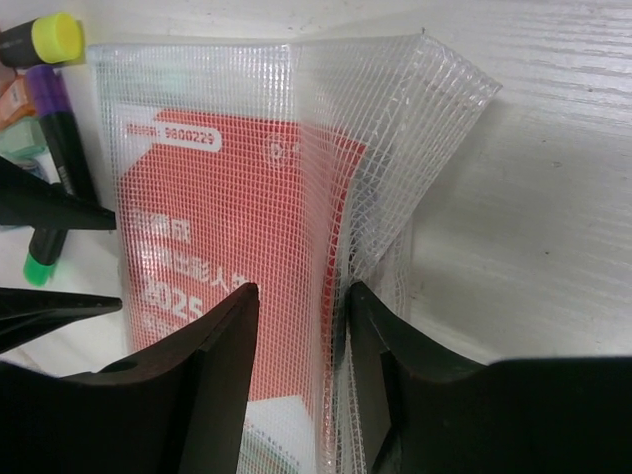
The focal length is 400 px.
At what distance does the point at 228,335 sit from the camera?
97mm

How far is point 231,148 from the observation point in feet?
0.626

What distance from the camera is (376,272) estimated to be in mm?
147

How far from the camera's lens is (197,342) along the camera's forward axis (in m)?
0.088

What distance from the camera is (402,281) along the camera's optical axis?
152mm

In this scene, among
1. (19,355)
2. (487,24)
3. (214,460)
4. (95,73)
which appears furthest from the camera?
(19,355)

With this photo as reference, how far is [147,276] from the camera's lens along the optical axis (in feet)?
0.840

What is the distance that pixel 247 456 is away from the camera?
0.237m

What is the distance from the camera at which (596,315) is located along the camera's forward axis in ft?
0.398

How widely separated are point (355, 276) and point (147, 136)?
0.155 m

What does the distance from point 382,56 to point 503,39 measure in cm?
3.9

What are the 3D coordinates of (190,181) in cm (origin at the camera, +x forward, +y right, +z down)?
(21.3, -6.8, -3.0)

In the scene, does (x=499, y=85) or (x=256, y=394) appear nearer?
(x=499, y=85)

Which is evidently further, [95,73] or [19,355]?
[19,355]

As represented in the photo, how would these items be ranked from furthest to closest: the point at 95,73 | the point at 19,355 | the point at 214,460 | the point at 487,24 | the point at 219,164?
the point at 19,355, the point at 95,73, the point at 219,164, the point at 487,24, the point at 214,460

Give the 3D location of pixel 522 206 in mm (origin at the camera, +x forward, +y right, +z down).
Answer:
(127, 67, -10)

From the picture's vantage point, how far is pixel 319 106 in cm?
15.6

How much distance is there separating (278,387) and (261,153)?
0.120 m

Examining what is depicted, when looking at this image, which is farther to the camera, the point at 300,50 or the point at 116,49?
the point at 116,49

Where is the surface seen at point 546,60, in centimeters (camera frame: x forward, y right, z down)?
(11.6, 6.8, -5.2)

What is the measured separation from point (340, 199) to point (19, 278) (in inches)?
15.86

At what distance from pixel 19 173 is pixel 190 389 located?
22.1cm

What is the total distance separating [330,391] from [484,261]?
0.076m
